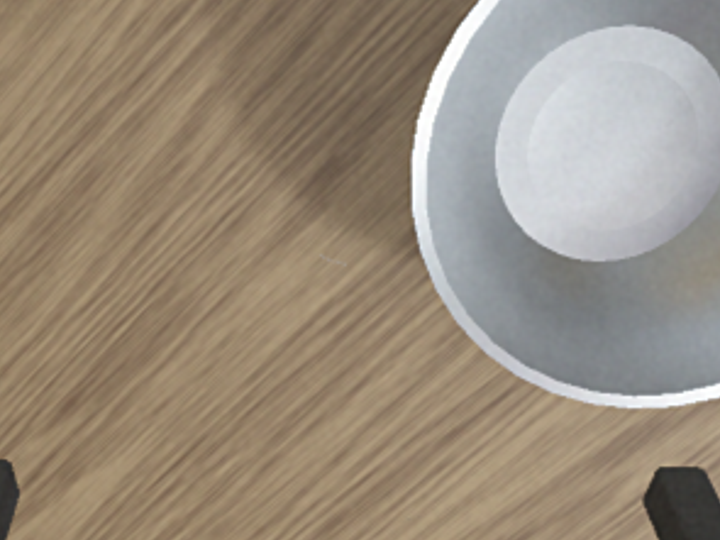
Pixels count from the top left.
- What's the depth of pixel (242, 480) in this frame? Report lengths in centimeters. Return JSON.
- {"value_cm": 25.1}
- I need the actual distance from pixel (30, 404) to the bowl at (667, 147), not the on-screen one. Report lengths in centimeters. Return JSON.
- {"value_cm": 19.2}
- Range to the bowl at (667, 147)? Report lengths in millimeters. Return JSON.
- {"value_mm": 229}
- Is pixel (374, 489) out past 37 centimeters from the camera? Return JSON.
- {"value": false}
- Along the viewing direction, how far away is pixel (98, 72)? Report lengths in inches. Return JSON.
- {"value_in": 8.5}
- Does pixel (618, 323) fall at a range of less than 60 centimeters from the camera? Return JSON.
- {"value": true}
